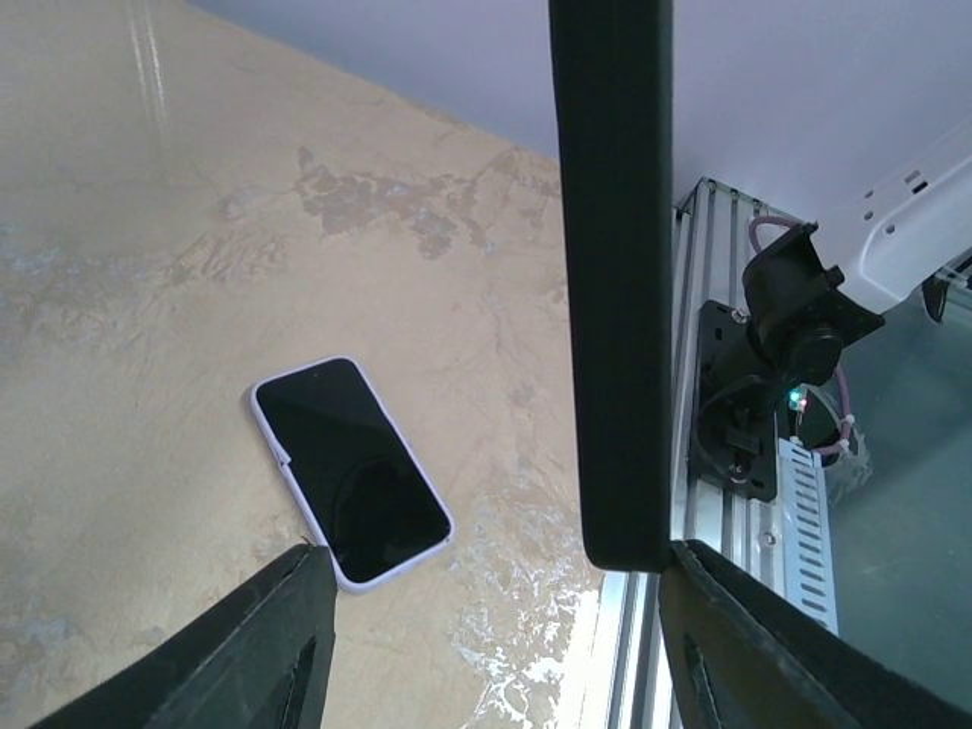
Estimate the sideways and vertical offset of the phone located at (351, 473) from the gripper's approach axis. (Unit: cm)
It's 8.7 cm to the left and 14.4 cm down.

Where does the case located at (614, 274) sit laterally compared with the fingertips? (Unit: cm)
Just about 1.3 cm to the right.

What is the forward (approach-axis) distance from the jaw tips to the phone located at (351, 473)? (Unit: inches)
9.0 in more.

